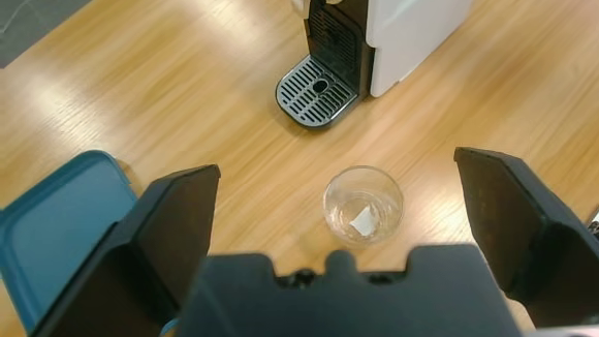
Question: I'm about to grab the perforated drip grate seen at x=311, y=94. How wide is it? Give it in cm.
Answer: About 8.4 cm

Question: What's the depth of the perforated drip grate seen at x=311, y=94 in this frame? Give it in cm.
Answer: About 36.6 cm

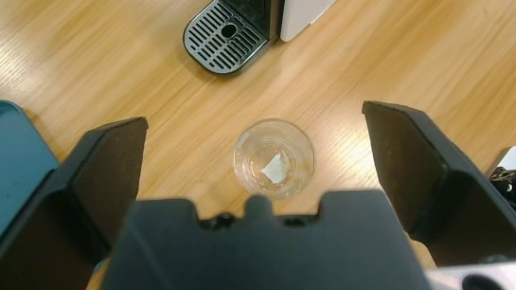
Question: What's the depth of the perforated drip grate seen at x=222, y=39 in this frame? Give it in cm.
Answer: About 32.6 cm

